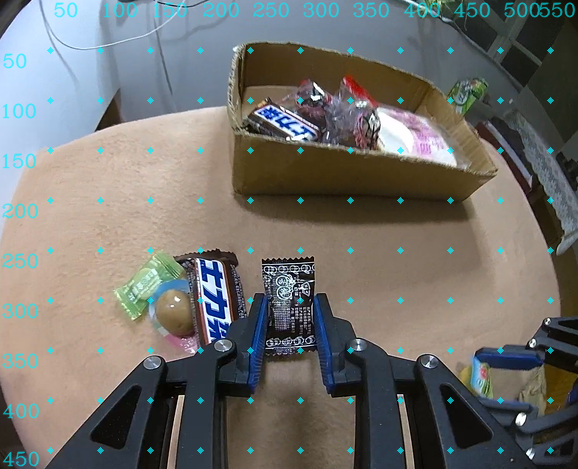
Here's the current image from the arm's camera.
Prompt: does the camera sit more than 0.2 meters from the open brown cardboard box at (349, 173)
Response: No.

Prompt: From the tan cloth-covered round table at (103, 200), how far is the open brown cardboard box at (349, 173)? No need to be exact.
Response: 0.19 meters.

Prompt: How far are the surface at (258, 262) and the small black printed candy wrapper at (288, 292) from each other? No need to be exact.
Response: 0.04 meters.

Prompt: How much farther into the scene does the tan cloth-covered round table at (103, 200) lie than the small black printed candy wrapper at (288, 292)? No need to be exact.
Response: 0.03 meters.

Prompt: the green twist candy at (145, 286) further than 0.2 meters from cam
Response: No.

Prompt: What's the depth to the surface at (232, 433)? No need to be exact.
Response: 0.10 meters.

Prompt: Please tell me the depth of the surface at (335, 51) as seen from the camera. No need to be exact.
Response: 0.20 meters.

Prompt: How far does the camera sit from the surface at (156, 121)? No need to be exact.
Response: 0.19 meters.

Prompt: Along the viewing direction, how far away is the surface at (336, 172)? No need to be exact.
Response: 0.15 meters.

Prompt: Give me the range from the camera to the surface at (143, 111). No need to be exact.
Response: 0.52 meters.

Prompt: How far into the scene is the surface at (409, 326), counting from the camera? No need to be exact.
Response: 0.15 meters.

